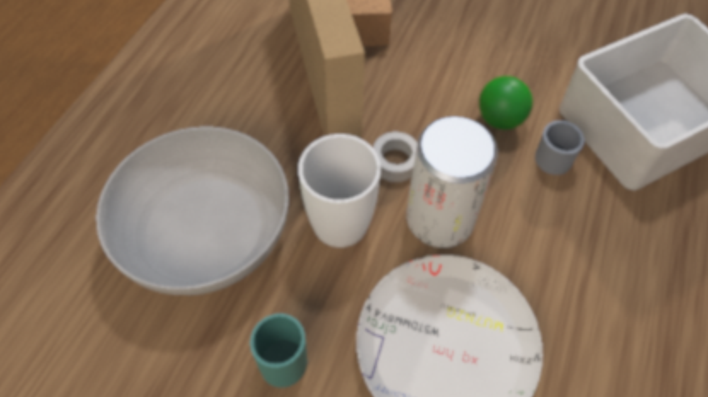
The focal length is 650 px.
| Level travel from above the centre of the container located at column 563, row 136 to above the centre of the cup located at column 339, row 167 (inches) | 9 |
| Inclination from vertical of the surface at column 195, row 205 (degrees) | 90 |
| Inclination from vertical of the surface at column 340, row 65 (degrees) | 1 |
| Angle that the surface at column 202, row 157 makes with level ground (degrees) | 52 |
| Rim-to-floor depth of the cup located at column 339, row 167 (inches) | 3 |
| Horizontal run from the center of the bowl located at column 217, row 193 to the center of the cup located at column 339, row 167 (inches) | 5 |
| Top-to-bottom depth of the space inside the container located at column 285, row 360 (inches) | 2 |
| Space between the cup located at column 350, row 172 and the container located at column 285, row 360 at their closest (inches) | 3 |
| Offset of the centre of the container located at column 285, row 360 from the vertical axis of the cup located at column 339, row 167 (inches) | 5 |
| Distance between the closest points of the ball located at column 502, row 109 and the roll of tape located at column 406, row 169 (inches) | 3 |
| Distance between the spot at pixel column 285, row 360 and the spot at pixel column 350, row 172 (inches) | 7 |
